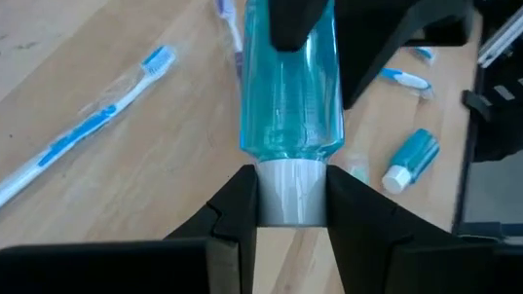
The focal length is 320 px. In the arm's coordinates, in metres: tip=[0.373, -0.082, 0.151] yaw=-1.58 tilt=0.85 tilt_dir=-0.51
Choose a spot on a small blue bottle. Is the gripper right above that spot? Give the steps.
Small blue bottle: pixel (291, 90)
Where the gripper would land: (291, 176)
Offset right in the picture ≈ -0.010 m
Offset up in the picture ≈ 0.023 m
Picture right, in the arm's axes = (cos(yaw), sin(yaw)) = (cos(-1.58), sin(-1.58)) = (-0.009, -1.000)
Picture up, in the arm's axes = (-sin(yaw), cos(yaw)) = (1.000, -0.009)
Move = offset right × picture right + offset up × picture up = -0.010 × (-0.009, -1.000) + 0.023 × (1.000, -0.009) = (0.023, 0.010) m
New position = tip + move = (0.373, -0.082) + (0.023, 0.010) = (0.396, -0.072) m
Length of the move = √(0.023² + 0.010²) = 0.025 m
Lined up (within 0.02 m)? 0.025 ≥ 0.02, so no
